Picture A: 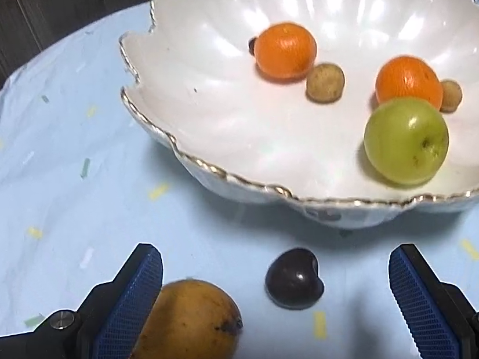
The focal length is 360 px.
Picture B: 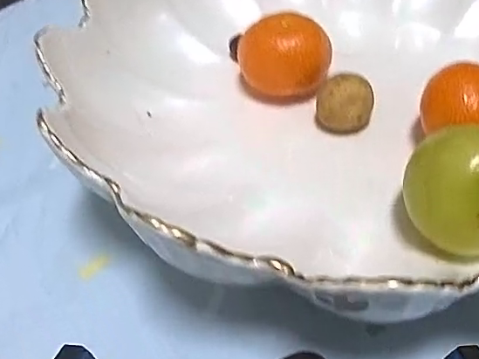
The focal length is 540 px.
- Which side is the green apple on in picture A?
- right
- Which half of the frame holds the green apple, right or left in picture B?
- right
